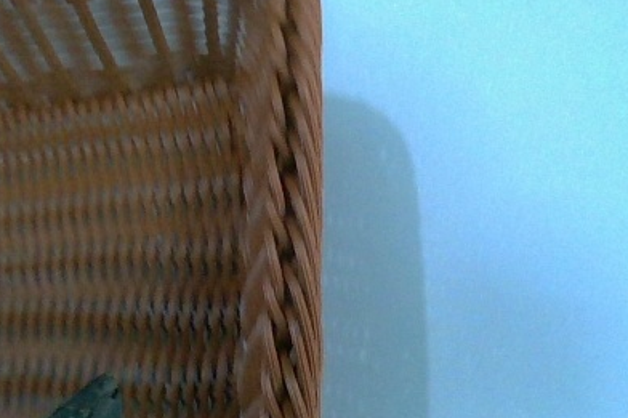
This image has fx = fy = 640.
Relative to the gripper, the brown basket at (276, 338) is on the left.
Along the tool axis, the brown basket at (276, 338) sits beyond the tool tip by 4.6 centimeters.
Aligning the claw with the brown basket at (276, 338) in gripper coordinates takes 2.0 centimeters to the left and 2.5 centimeters down.
